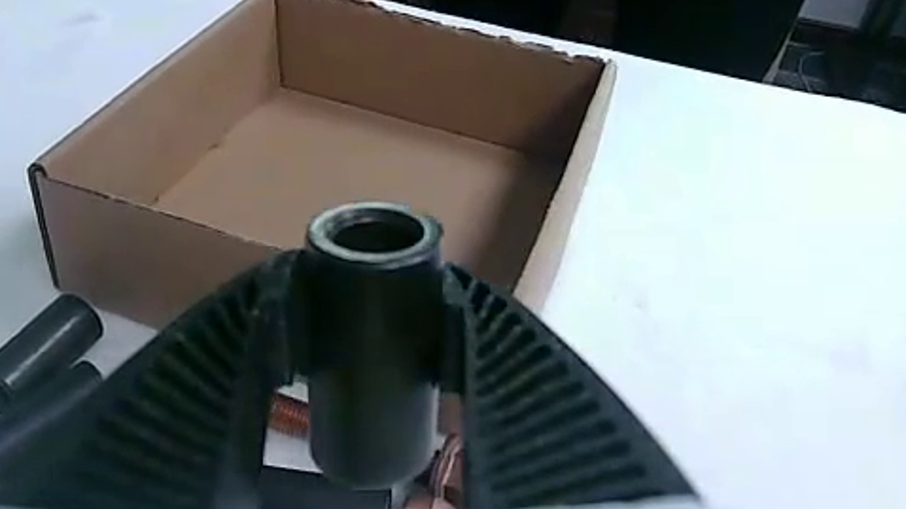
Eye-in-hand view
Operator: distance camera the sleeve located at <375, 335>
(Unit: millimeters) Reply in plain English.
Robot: The depth at the sleeve located at <375, 335> is 118 mm.
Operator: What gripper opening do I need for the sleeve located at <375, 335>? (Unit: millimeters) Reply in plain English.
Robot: To grasp the sleeve located at <375, 335>, the gripper must open about 20 mm.
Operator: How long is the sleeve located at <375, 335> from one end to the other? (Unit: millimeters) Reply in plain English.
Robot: Taking its longest dimension, the sleeve located at <375, 335> measures about 43 mm.
